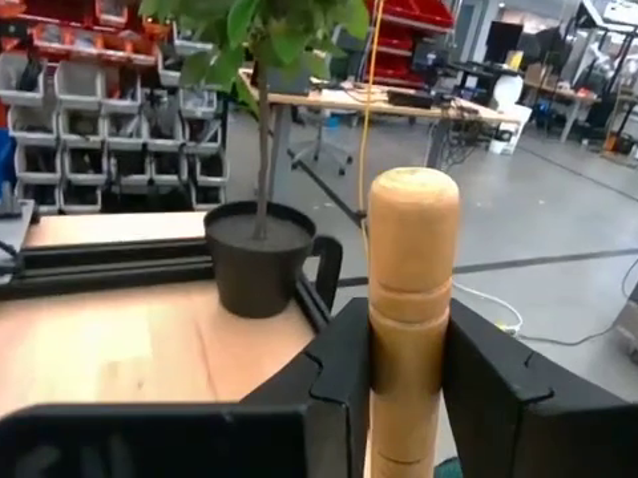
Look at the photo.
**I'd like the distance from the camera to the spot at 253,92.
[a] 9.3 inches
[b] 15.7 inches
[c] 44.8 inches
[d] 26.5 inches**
b

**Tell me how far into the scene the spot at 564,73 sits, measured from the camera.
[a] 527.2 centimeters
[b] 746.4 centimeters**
a

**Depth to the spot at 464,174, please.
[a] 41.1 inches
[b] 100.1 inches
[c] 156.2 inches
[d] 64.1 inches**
c

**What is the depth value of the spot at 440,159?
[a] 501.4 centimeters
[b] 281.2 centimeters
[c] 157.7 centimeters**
b

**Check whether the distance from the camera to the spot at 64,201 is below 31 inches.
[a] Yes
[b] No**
b

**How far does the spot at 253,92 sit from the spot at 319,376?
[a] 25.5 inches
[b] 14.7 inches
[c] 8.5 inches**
b

